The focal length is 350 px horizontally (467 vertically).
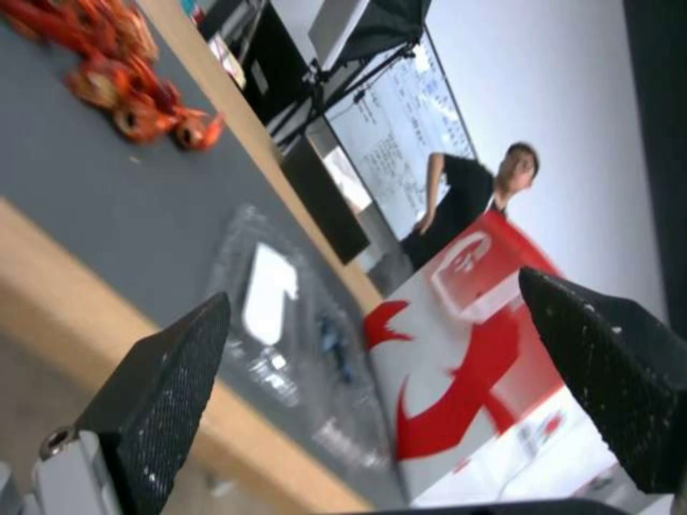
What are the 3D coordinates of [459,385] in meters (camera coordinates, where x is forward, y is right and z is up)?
(0.481, 0.165, -0.126)

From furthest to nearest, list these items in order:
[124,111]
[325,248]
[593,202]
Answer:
1. [593,202]
2. [325,248]
3. [124,111]

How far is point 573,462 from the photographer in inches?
18.97

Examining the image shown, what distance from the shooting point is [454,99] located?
266.0 cm

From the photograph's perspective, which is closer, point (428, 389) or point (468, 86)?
point (428, 389)

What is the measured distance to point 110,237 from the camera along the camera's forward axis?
0.23 metres

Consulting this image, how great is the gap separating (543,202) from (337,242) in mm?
2986

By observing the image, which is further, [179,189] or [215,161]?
[215,161]

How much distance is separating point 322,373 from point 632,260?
4.31m

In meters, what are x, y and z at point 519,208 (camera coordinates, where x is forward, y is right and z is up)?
(3.097, 1.609, 0.382)

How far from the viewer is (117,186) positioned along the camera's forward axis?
0.26m

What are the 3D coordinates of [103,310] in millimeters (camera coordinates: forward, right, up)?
(199, -137, -19)

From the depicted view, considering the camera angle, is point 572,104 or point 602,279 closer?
point 572,104

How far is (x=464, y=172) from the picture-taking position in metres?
1.93

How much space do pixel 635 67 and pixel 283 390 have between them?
12.143 feet

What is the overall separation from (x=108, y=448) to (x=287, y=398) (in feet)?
0.86

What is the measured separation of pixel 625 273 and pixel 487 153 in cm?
200.9

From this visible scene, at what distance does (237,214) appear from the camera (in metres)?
0.42

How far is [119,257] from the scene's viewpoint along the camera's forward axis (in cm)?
22.7

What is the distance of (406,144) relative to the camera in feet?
8.92

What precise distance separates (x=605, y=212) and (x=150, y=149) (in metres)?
3.97

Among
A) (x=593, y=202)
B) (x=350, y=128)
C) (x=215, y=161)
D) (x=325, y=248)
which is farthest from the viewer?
(x=593, y=202)

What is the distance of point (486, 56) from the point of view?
2.58 meters
